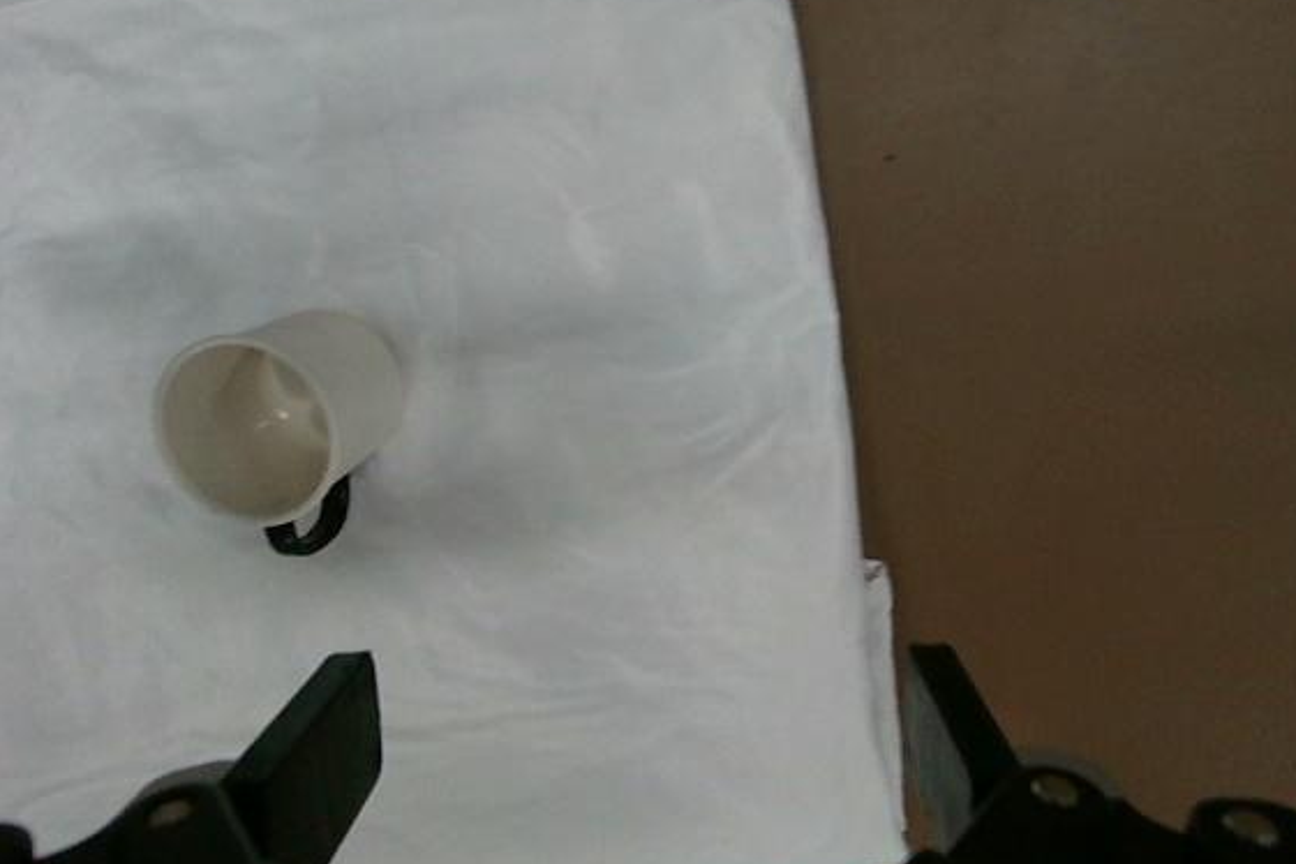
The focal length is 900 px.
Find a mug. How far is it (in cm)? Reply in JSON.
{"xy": [271, 416], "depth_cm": 49.6}
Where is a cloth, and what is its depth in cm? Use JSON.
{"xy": [539, 128], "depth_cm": 47.7}
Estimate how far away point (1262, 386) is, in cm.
48.5
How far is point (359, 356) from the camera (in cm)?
46.7
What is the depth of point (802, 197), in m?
0.476
